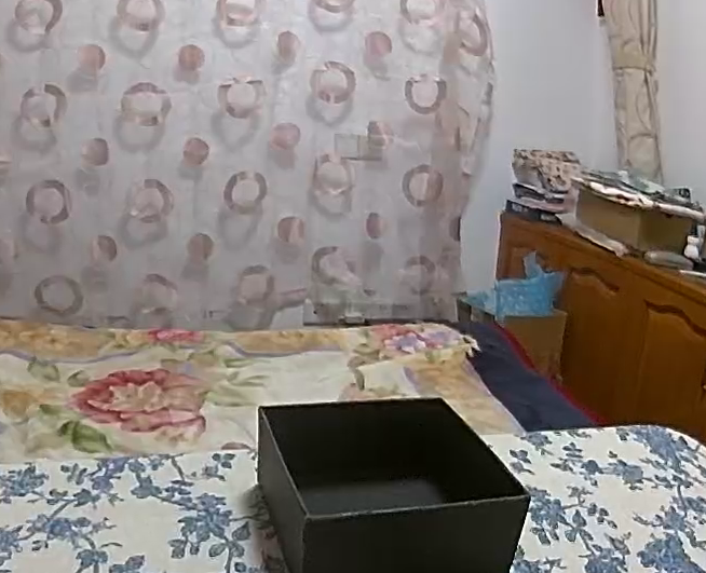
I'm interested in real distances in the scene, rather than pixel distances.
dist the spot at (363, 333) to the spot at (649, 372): 0.82 m
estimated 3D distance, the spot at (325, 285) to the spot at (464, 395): 1.09 m
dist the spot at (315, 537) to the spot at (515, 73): 2.38 m
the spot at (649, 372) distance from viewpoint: 1.72 m
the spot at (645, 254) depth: 1.82 m
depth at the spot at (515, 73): 2.39 m
